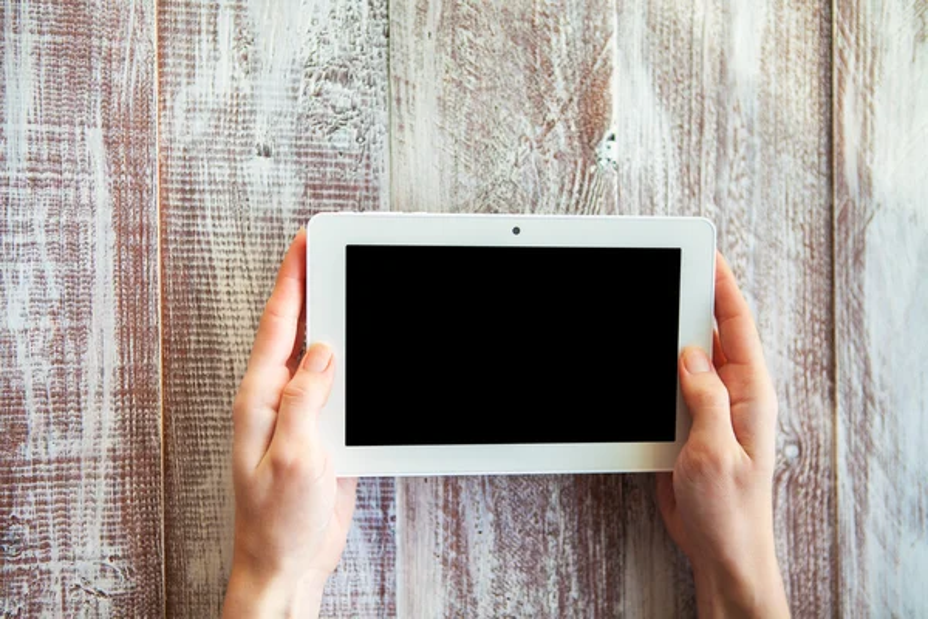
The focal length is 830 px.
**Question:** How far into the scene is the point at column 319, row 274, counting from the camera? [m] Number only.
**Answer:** 0.385

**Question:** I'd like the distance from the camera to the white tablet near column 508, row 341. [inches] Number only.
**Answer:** 15.5

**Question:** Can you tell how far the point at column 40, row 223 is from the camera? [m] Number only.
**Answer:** 0.411

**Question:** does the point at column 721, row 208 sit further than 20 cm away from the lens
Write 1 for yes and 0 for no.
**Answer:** 1

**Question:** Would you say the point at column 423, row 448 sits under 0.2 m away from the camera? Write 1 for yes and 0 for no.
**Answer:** 0

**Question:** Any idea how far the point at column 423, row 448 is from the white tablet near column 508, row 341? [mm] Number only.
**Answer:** 65

